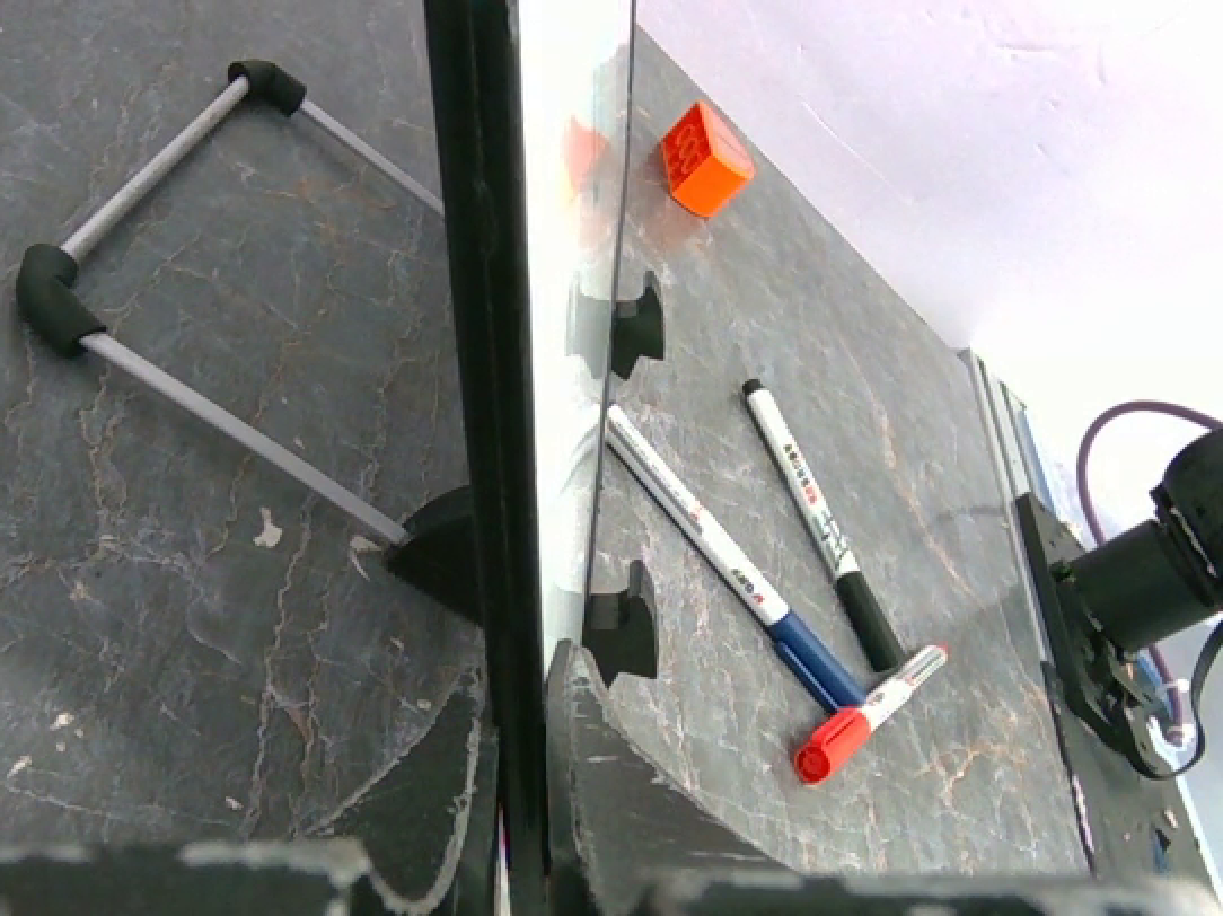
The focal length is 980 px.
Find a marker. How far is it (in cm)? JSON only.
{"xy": [885, 653], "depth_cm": 37.9}
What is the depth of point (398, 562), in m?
0.235
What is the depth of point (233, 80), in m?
0.302
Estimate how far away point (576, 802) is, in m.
0.090
